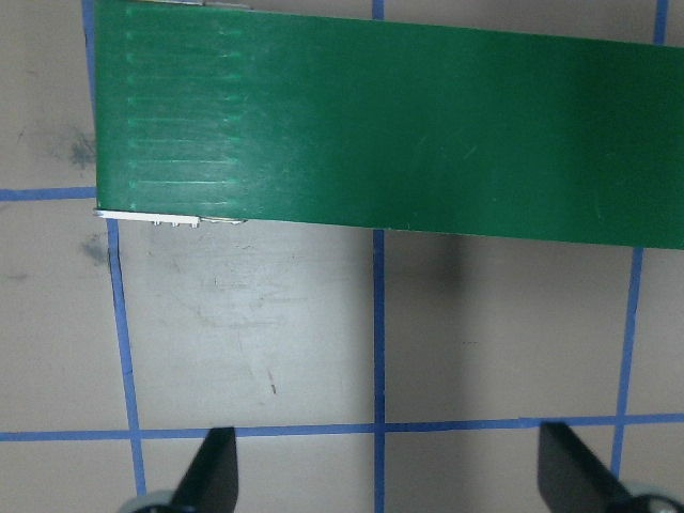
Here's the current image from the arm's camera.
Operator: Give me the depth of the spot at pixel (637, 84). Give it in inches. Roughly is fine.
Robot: approximately 15 inches
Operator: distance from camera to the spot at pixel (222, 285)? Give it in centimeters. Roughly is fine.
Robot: approximately 46 centimeters
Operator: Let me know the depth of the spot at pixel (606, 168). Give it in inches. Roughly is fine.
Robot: approximately 15 inches
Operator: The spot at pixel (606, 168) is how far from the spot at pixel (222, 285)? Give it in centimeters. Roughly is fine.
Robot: approximately 34 centimeters
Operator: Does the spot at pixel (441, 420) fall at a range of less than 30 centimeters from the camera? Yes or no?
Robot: no
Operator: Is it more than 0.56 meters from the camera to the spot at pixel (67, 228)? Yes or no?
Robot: no
